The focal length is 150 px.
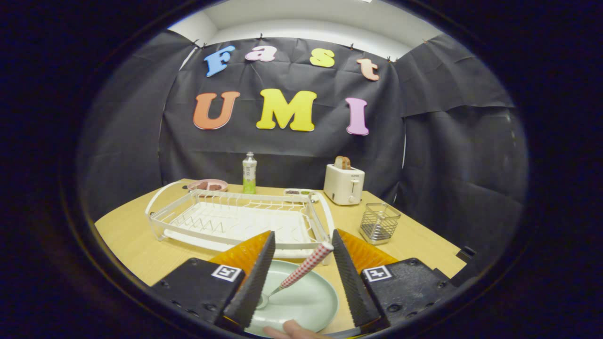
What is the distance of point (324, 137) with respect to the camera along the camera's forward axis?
0.89 metres

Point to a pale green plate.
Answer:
(306, 301)

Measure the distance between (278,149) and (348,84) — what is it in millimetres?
726

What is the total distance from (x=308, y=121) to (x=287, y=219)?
66.8cm

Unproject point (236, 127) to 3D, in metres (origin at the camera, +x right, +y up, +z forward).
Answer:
(-0.409, 0.312, 0.787)

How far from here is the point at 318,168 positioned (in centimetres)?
90.4

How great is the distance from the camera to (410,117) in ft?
2.77

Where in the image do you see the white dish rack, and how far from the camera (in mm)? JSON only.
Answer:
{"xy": [235, 219], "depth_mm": 383}

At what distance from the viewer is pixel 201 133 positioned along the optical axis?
74.8cm

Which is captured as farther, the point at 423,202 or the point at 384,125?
the point at 384,125

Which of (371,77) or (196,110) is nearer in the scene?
(196,110)

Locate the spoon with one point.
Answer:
[301, 273]

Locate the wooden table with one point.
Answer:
[137, 254]

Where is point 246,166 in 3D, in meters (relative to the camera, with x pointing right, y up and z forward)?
(-0.243, 0.033, 0.584)

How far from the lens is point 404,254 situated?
0.26 m

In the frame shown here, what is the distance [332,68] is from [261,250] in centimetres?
121.5

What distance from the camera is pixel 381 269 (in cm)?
6.2

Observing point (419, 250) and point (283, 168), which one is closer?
point (419, 250)

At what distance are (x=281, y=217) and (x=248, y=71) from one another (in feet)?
3.37

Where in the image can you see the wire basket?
(379, 221)

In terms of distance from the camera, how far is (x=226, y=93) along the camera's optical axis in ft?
2.41

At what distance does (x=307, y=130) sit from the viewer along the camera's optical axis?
2.836ft
